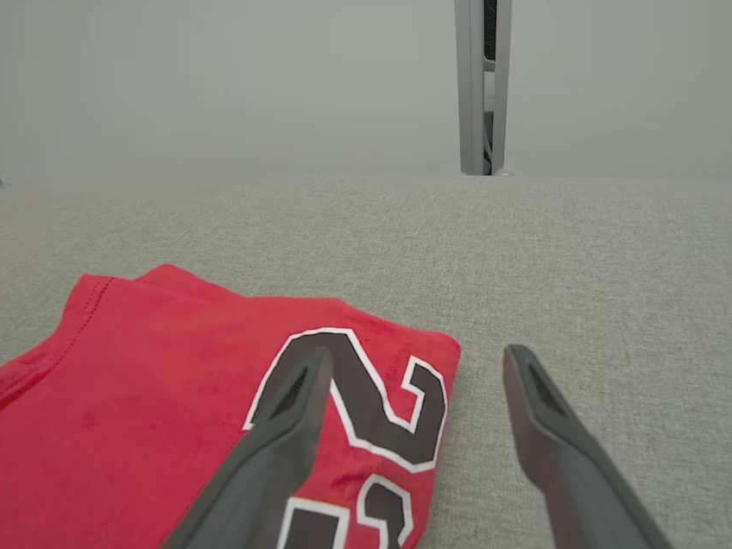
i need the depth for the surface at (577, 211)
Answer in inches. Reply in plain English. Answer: From where the picture was taken, the surface at (577, 211) is about 11.8 inches away.
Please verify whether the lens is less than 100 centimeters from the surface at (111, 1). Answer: yes
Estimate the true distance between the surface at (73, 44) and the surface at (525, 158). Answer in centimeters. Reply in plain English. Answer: Taking depth into account, the surface at (73, 44) and the surface at (525, 158) are 71.7 centimeters apart.
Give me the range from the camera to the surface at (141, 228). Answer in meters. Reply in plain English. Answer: The surface at (141, 228) is at a depth of 0.369 meters.
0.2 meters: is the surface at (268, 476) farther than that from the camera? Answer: no
